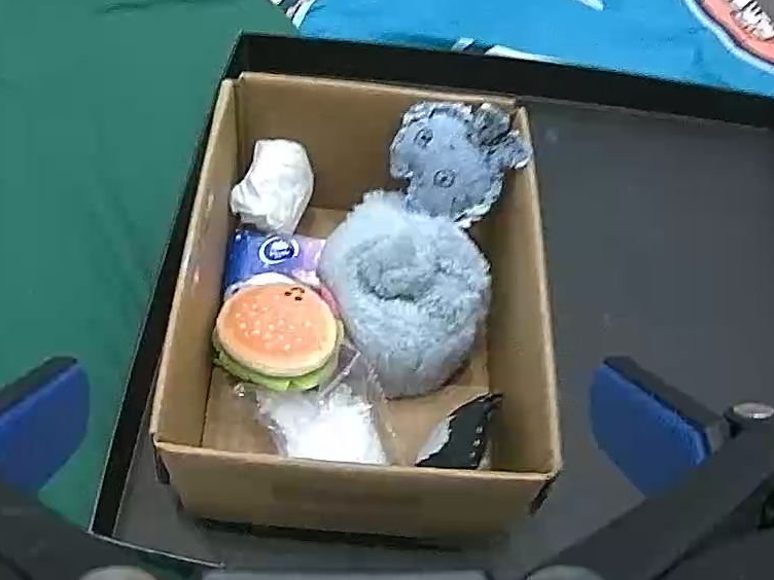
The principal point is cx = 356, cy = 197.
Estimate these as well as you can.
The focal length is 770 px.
Where would the fluffy toy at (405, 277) be in the camera's coordinate system (x right, y down, z forward)? Give x, y, z in inches. Answer: 1.2, 1.7, 13.8
